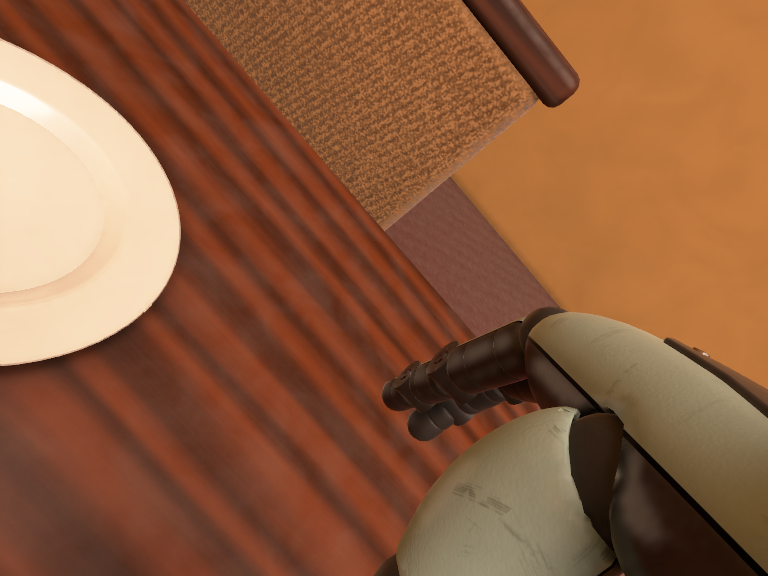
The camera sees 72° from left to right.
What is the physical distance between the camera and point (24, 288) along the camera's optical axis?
1.053 ft

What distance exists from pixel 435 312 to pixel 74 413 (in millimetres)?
408

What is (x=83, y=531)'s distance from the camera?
0.931 feet

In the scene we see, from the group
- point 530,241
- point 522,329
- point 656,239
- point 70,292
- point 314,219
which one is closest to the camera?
point 522,329

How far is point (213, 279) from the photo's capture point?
430 millimetres

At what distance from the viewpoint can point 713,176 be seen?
240.8 cm

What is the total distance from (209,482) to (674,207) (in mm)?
2702

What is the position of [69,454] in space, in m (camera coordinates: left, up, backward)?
(0.178, -0.094, -0.298)

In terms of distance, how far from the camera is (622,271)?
9.045ft

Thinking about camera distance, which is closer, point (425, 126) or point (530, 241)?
point (425, 126)

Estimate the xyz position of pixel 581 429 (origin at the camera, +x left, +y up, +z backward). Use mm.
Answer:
(-28, -20, -76)

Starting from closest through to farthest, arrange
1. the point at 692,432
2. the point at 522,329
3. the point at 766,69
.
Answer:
1. the point at 692,432
2. the point at 522,329
3. the point at 766,69

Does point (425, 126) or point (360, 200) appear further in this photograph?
point (360, 200)

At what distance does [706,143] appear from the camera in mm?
2359

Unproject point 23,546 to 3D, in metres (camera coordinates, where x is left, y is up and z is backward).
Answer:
(0.180, -0.129, -0.264)

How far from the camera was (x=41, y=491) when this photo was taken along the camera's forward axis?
28.0 cm

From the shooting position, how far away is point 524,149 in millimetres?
2656

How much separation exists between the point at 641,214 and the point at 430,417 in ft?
9.028

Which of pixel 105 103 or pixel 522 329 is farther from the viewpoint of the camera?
pixel 105 103

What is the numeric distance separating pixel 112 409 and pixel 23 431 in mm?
48

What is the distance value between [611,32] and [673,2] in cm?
24.6

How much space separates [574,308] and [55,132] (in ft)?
9.458

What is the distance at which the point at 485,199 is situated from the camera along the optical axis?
9.345 feet
